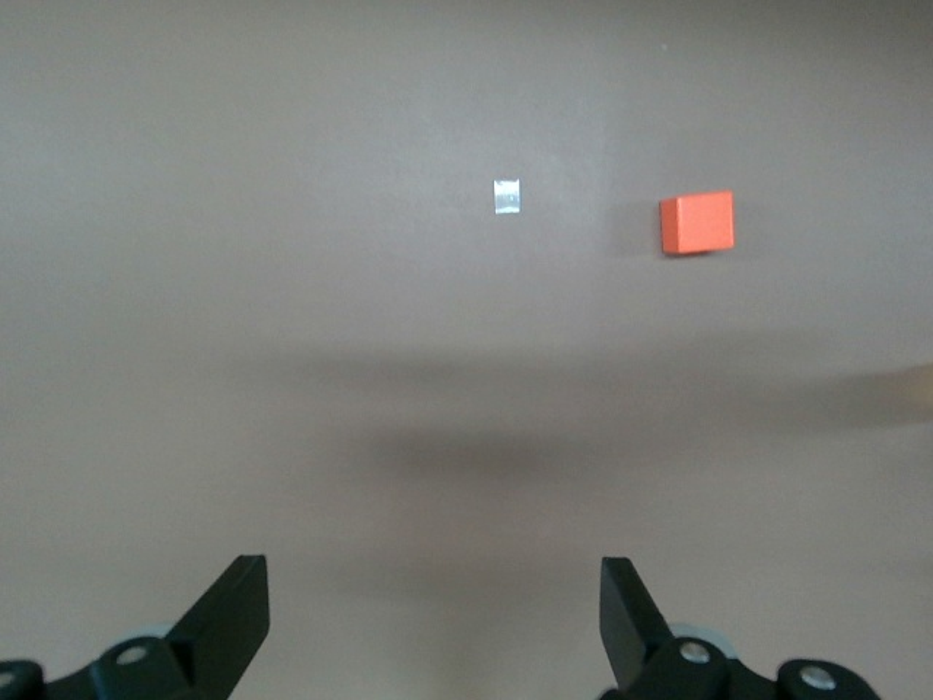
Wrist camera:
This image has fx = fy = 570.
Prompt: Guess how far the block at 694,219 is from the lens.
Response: 49.7 cm

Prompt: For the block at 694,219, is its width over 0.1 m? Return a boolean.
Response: False

